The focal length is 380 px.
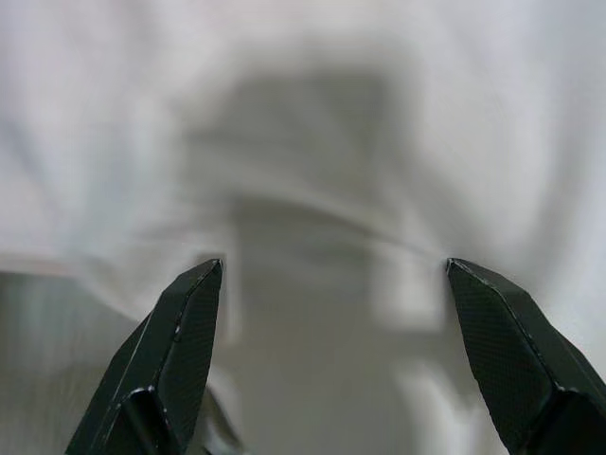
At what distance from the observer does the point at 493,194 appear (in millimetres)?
103

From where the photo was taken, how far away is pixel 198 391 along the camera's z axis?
8.4 centimetres

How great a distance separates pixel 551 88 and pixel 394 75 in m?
0.039

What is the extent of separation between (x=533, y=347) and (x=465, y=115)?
5.9 cm

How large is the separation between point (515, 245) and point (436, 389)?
47 mm

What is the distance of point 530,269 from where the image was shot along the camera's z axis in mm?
105

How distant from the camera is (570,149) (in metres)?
0.098

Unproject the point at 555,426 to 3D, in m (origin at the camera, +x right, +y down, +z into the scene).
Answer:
(0.045, 0.036, 0.068)

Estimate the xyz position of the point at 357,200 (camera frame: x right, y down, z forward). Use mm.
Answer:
(16, -6, 109)

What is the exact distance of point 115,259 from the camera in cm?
12.2

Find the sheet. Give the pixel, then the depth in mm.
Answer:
(492, 114), 100 mm

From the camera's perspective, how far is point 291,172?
0.110m

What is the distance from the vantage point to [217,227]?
11.7 centimetres

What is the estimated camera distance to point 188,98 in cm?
10.9

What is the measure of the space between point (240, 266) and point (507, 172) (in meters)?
0.080
